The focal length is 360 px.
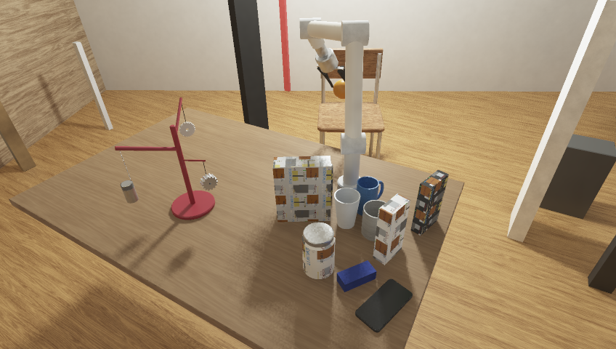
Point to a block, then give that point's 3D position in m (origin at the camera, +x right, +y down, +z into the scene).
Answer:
(356,275), at (0.122, 0.256, 0.902)

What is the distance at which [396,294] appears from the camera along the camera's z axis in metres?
0.88

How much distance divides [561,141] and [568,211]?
793mm

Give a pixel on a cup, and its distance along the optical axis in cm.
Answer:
(346, 209), 102.5 cm

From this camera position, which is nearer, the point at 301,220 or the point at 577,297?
the point at 301,220

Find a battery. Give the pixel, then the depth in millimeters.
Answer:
(129, 191), 1025 millimeters

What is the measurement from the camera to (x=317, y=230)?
0.89 meters

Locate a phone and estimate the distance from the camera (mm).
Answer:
[383,305], 857 mm

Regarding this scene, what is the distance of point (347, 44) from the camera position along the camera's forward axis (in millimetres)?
1034

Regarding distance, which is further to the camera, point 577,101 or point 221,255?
point 577,101

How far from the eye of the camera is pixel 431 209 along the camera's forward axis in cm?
102.5

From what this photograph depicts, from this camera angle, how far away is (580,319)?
168.3 cm

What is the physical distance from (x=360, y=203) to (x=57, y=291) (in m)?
1.75

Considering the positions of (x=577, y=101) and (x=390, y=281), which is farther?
(x=577, y=101)

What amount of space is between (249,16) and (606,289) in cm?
244.5

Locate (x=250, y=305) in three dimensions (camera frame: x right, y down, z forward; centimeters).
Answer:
(-14.1, 31.9, 87.4)

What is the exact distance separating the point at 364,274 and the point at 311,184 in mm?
288

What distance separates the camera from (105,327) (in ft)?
5.58

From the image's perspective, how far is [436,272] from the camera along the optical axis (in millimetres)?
1925

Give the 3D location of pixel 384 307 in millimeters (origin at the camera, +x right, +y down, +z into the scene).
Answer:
(182, 317, 850)

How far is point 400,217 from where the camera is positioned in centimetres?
90.6
